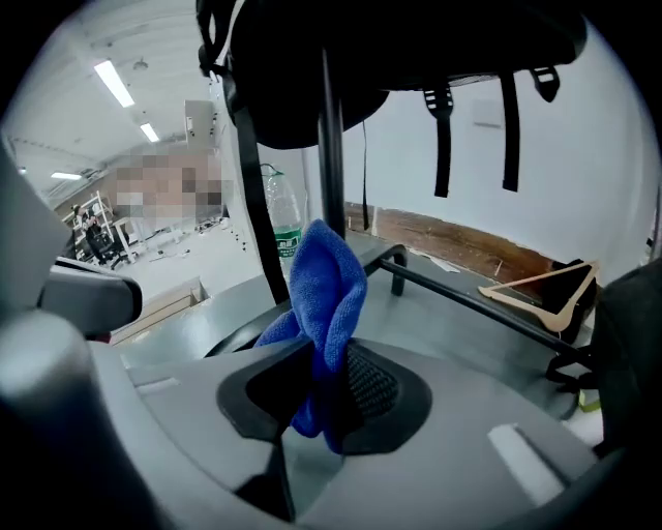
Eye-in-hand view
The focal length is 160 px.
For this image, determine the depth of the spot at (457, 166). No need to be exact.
0.37 m

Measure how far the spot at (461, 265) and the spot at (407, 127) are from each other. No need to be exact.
0.53 m

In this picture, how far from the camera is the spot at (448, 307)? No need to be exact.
0.34 m

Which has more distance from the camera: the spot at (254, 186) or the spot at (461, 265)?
the spot at (461, 265)

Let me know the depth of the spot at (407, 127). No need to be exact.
0.42 m

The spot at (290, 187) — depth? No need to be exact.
0.36 m

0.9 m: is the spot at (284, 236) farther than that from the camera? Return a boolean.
false

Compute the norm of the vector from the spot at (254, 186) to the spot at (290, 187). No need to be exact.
0.25 m

